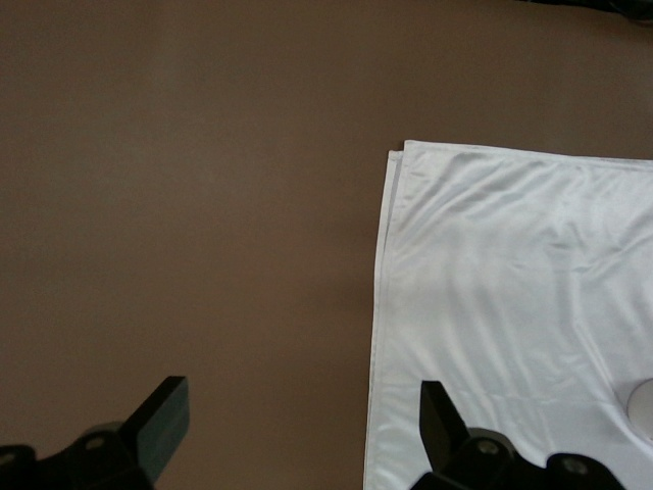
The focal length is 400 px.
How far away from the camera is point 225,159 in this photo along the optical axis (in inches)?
20.28

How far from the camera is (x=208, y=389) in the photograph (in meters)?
0.552

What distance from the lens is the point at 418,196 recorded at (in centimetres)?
52.8

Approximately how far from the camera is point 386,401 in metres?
0.564

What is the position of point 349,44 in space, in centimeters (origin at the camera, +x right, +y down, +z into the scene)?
(2.5, -26.2, 50.3)

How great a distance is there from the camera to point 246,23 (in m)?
0.495

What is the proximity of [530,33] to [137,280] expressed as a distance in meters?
0.611

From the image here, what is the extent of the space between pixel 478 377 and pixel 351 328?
0.198 metres

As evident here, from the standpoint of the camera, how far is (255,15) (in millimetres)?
494

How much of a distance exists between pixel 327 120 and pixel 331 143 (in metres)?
0.029

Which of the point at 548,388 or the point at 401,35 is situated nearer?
the point at 401,35

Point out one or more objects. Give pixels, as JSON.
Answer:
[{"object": "mug", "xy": [645, 407]}]

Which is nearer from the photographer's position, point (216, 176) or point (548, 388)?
point (216, 176)

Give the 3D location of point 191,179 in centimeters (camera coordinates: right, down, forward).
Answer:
(-18.1, -9.2, 51.6)

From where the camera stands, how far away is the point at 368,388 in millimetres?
561

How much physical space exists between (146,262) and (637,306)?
2.261ft

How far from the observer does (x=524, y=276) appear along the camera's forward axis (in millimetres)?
549

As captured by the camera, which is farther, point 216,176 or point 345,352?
point 345,352
